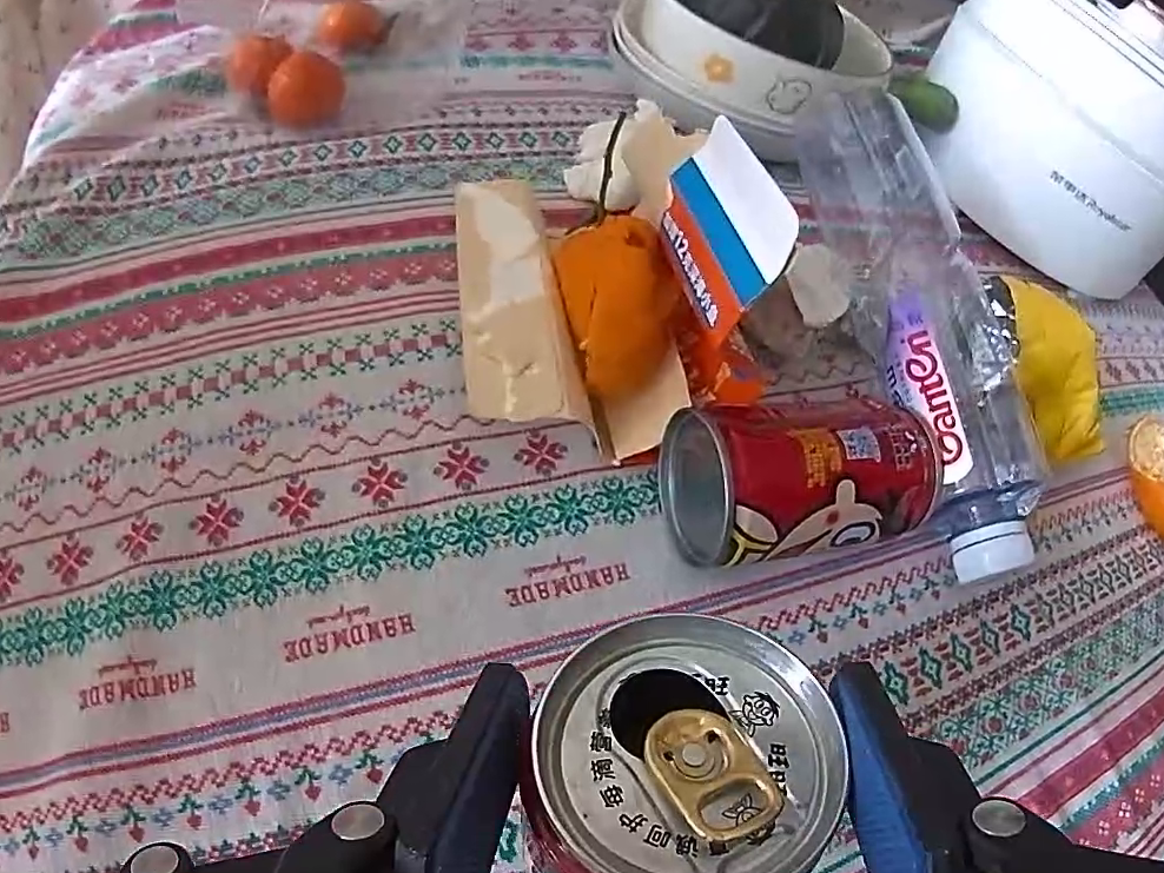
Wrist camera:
Prompt: For a two-finger grasp, how wide is the red can near (753, 484)? Tell me briefly.
Response: The red can near (753, 484): about 4.6 centimetres.

Prompt: How long is the red can near (753, 484) at its longest point? Tell me briefly.
Response: About 9.6 centimetres, I think.

